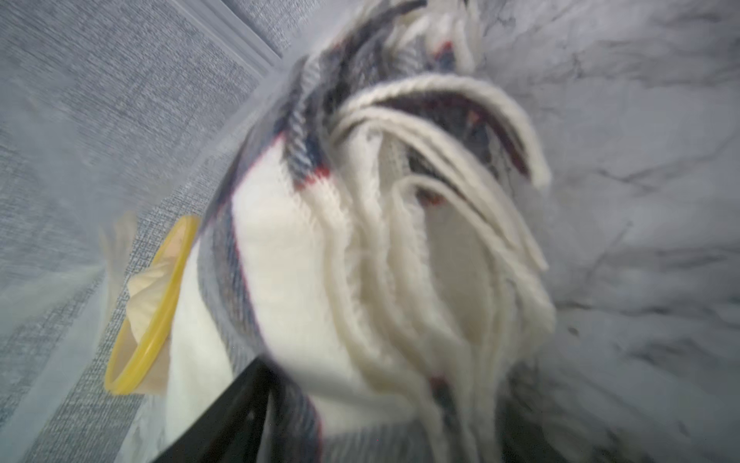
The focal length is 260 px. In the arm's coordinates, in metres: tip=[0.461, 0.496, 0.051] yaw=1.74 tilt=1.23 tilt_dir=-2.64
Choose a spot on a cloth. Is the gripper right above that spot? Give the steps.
Cloth: pixel (368, 127)
Going straight down, the gripper lands at: (364, 375)
Error right in the image ≈ 0.047 m
Error up in the image ≈ 0.042 m
Image right, in the arm's axes = (cos(yaw), sin(yaw)) = (cos(1.74), sin(1.74)) = (-0.168, 0.986)
Image up, in the arm's axes = (-sin(yaw), cos(yaw)) = (-0.986, -0.168)
Move = error right · image right + error up · image up = 0.047 · (-0.168, 0.986) + 0.042 · (-0.986, -0.168) = (-0.049, 0.039) m
New position = tip + move = (0.461, 0.496) + (-0.049, 0.039) = (0.412, 0.535) m
Distance to move = √((-0.049)² + 0.039²) = 0.063 m
Lined up (within 0.02 m)? 0.063 ≥ 0.02, so no
